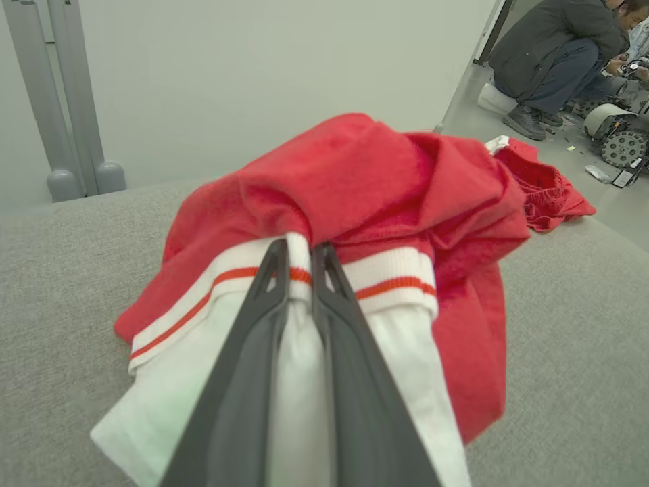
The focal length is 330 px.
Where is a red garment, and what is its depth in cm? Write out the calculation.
Pixel: (556, 203)
Endpoints: (498, 148), (564, 220)
Span in pixels = √((564 − 498)² + (220 − 148)²) = 98 px
True span ≈ 11.3 cm
Depth = focal length × true span ÷ span in pixels = 330 × 11.3 ÷ 98 = 38.1 cm
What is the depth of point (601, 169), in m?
1.86
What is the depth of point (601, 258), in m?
0.35
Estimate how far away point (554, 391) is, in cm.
20.2
